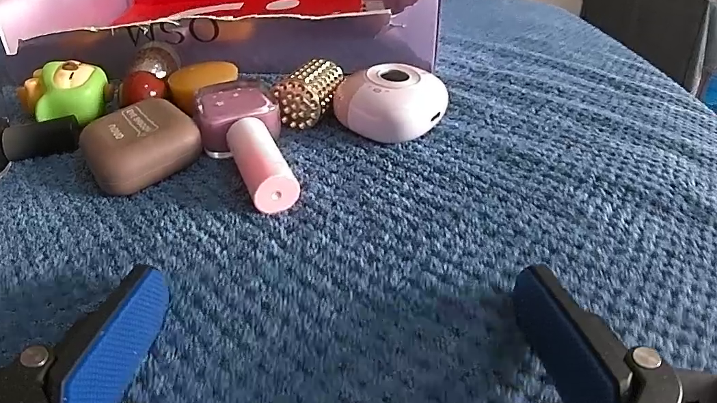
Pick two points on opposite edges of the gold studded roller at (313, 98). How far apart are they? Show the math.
Physical size ≈ 2.6 cm
Edge pixels: (296, 69), (324, 116)
Size in the image = √((324 - 296)² + (116 - 69)²) = 55 px
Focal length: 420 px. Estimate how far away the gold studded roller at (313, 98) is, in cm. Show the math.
Depth = focal length × physical size / size in the image = 420 × 2.6 / 55 = 19.9 cm
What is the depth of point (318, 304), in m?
0.109
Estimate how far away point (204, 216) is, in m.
0.138
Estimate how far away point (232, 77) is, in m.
0.204
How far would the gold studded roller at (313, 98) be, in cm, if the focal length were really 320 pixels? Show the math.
Depth = focal length × physical size / size in the image = 320 × 2.6 / 55 = 15.1 cm
